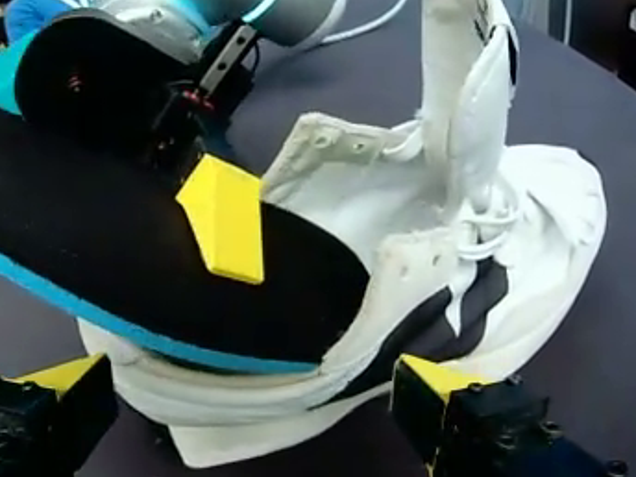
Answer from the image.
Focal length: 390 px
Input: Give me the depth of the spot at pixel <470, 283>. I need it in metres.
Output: 0.146 metres.
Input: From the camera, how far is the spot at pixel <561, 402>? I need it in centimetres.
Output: 16.5 centimetres.
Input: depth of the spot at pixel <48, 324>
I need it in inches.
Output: 9.4 inches.
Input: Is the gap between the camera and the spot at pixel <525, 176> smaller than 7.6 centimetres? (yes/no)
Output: No.
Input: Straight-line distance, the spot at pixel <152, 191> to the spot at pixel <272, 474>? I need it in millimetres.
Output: 143 millimetres.
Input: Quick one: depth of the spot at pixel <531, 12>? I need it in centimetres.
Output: 154.7 centimetres.
